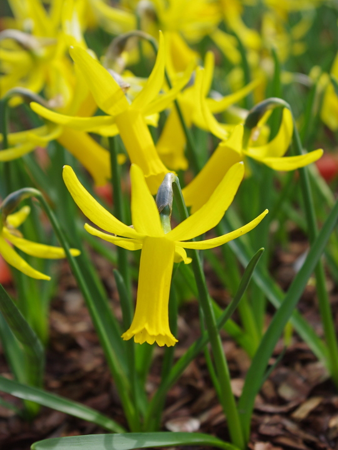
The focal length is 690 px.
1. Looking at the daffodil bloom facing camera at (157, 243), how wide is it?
Around 6.5 centimetres
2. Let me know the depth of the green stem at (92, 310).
Around 27.4 centimetres
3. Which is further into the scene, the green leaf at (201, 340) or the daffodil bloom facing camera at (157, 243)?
The green leaf
